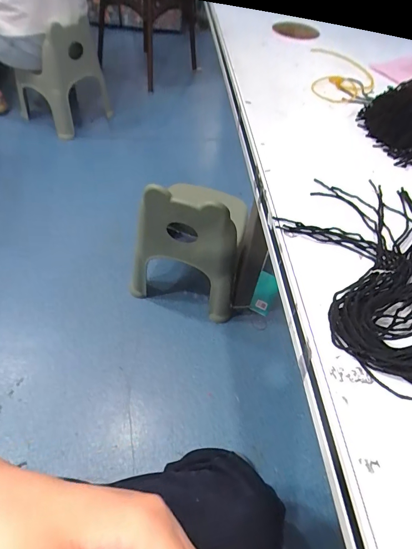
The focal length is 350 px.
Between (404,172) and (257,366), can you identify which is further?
(257,366)

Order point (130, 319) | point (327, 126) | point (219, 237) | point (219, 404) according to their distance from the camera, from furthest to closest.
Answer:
point (130, 319), point (219, 404), point (219, 237), point (327, 126)

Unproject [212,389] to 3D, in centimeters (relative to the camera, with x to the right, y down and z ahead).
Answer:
(1.7, 30.0, 92.0)

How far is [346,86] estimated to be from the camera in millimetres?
346

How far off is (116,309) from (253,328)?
1.320 feet

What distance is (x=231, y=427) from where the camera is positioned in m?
0.88

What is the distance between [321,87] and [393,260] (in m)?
0.22

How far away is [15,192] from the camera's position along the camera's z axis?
123.9 centimetres

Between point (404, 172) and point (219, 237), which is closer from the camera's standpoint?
point (404, 172)

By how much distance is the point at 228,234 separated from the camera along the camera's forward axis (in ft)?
2.61

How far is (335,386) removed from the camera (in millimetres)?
164

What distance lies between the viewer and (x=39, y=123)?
4.421 ft

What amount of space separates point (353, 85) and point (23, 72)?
4.011 ft

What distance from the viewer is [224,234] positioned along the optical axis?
0.79m

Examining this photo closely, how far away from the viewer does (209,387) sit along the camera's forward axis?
3.022 feet

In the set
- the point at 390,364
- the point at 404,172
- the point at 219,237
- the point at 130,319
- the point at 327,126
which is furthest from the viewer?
the point at 130,319

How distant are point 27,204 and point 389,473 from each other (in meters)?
1.32

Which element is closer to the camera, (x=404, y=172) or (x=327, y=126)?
(x=404, y=172)

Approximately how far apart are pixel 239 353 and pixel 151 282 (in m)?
0.34

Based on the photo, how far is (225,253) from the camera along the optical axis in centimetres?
84.0

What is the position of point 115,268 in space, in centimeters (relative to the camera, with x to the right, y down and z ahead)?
(-27.8, -1.8, 107.7)

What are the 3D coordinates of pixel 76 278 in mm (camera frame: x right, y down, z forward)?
(-398, 11, 1082)

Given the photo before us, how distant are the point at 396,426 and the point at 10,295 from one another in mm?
1083
